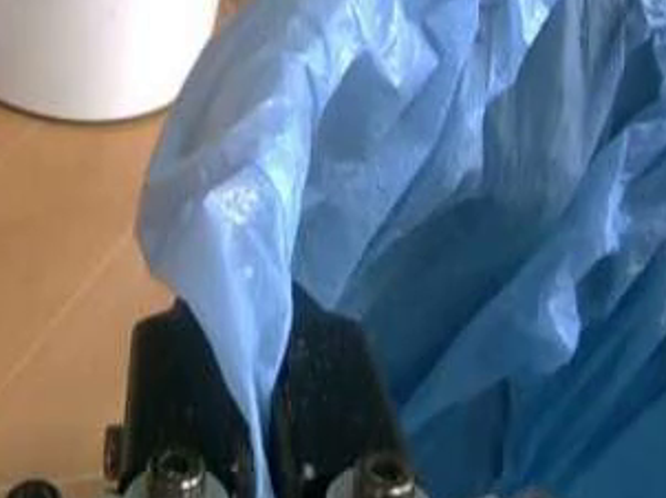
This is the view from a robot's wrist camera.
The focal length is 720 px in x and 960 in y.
Depth reading at the spot at column 177, row 424, in m?

0.100

Which is the closer of the two, the spot at column 89, row 155 or the spot at column 36, row 276?

spot at column 36, row 276

Estimate the camera's range to the spot at column 356, row 252. In m, please.

0.178

Need depth of the spot at column 439, row 362 from the camera. In m, please.

0.226

Please estimate how far the spot at column 539, row 126 lies from the spot at column 177, row 424. In m, please.

0.123

Camera-to-spot at column 539, row 126 range, in m?

0.191

How far is the spot at column 424, row 186 from me, looking through this camera, in m?

0.181

